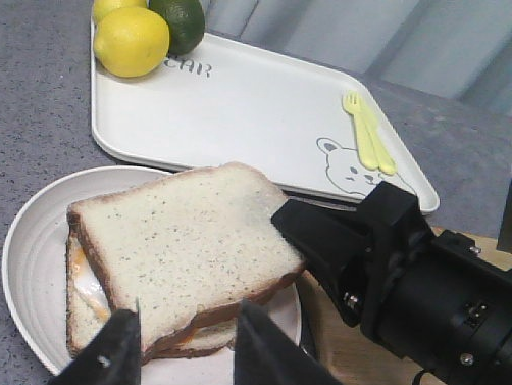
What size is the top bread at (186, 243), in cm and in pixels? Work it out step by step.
Real size ~ 13.4 cm
Edge pixels: (102, 285), (284, 196)
Size in the image = sqrt((284 - 102)**2 + (285 - 196)**2) = 203 px
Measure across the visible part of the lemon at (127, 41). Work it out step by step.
Real size ~ 7.3 cm
Edge pixels: (93, 41), (168, 41)
Size in the image = 168 - 93 = 75 px
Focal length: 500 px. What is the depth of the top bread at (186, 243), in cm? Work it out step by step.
Distance = focal length * real size / size in the image = 500 * 13.4 / 203 = 33.0 cm
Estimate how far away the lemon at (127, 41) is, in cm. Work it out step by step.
Distance = focal length * real size / size in the image = 500 * 7.3 / 75 = 48.7 cm
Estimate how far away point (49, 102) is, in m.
0.442
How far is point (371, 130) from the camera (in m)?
0.604
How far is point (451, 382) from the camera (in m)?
0.244
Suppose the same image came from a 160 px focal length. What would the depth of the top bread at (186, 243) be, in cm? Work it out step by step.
Distance = focal length * real size / size in the image = 160 * 13.4 / 203 = 10.6 cm
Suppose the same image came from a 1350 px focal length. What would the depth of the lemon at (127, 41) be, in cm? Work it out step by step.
Distance = focal length * real size / size in the image = 1350 * 7.3 / 75 = 131.4 cm
